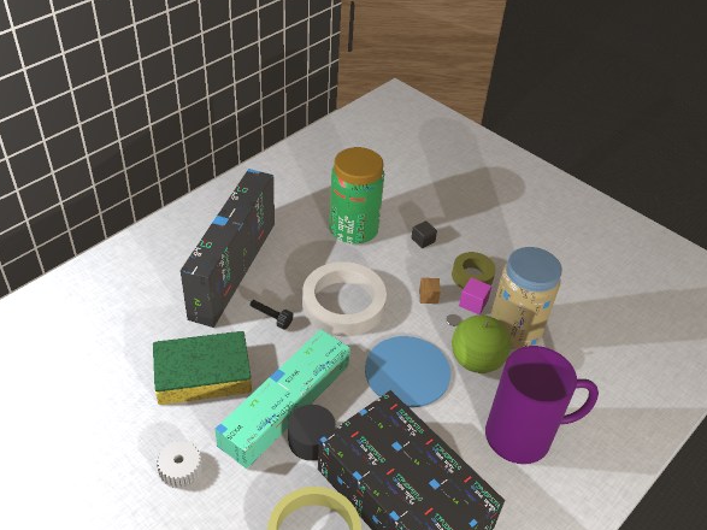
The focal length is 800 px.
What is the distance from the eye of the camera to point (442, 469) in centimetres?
79.9

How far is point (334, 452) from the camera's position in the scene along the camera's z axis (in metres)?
0.805

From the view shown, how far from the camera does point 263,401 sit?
871mm

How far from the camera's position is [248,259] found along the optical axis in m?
1.049

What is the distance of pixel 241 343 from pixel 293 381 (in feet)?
0.274

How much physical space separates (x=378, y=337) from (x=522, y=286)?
7.51 inches

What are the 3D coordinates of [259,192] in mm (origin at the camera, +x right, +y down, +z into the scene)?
(-121, -94, 1031)

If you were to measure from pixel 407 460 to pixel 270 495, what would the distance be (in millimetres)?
152

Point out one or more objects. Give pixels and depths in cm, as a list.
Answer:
- jar (355, 195): 103.4 cm
- coaster (408, 370): 95.3 cm

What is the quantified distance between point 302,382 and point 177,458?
157 millimetres

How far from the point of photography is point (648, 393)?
0.954 m

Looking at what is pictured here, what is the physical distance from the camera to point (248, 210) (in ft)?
3.300

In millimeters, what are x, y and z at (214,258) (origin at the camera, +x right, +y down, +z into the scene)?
(-164, -8, 944)

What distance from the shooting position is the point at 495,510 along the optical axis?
0.777 m

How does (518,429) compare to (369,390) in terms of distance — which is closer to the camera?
(518,429)

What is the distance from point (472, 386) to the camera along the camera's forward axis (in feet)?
3.108

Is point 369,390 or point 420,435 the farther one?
point 369,390
